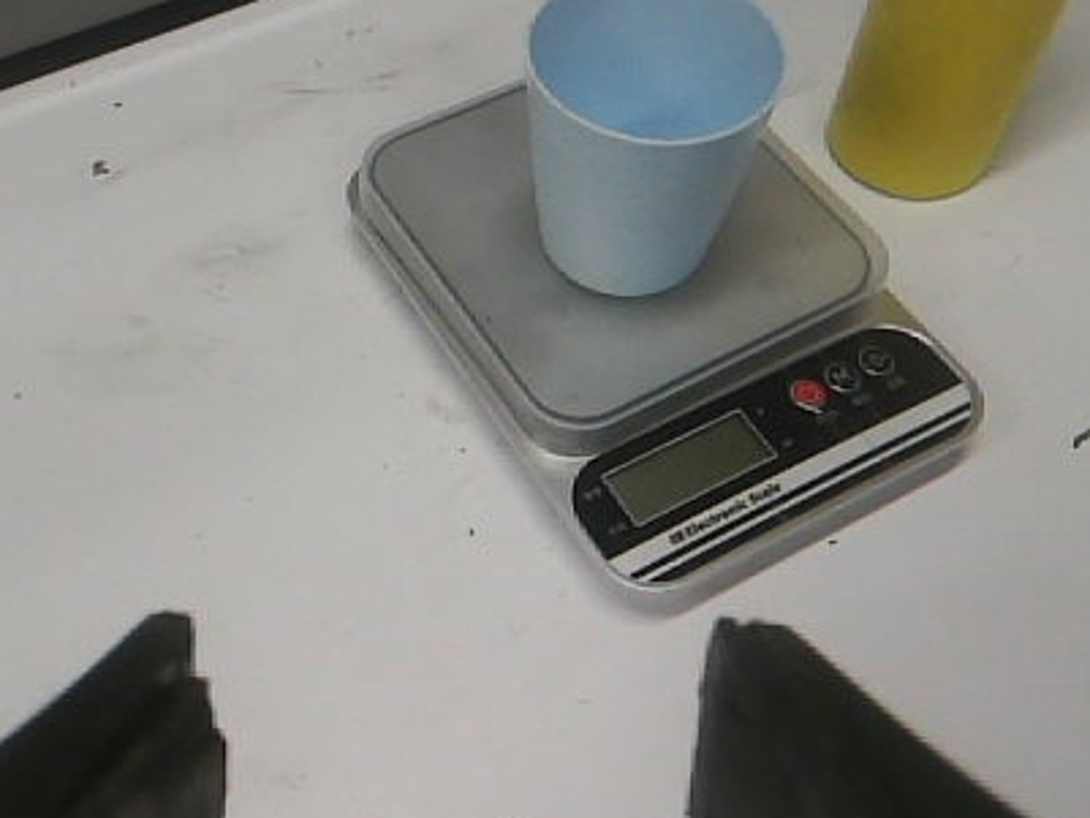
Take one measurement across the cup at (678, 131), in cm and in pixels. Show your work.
Physical span ≈ 6.5 cm
Edges: (531, 131), (759, 131)
Apparent span = 759 − 531 = 228 px
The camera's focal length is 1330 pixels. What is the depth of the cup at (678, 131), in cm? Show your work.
Distance from the camera = focal length × physical span ÷ apparent span = 1330 × 6.5 ÷ 228 = 37.9 cm
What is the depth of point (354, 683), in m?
0.399
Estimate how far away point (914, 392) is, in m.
0.440
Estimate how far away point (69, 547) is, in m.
0.424
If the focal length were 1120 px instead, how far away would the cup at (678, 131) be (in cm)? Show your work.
Distance from the camera = focal length × physical span ÷ apparent span = 1120 × 6.5 ÷ 228 = 31.9 cm
